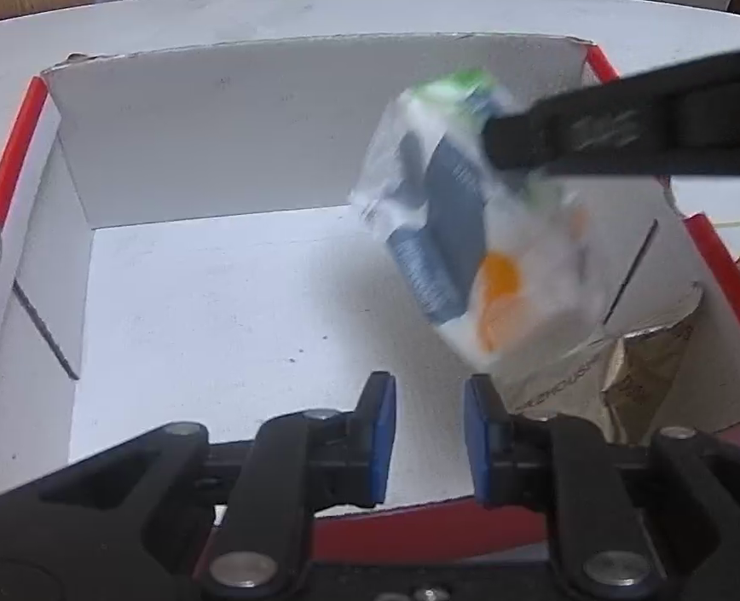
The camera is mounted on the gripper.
1. Find the distance between the surface at (469, 52) and the camera. Measure in centimetres.
About 26.2 centimeters
2. Depth estimate for the surface at (183, 120), please. Measure in centimetres.
About 26.8 centimeters
3. Let me know the depth of the surface at (278, 234). Measure in centimetres.
About 31.1 centimeters
4. I want to know how far the surface at (234, 124) is from the camera. Measure in centimetres.
About 27.5 centimeters
5. depth of the surface at (346, 378)
Measure in centimetres.
About 26.8 centimeters
6. Which would the camera see as farther away: the surface at (48, 205) or the surface at (718, 0)?
The surface at (718, 0)
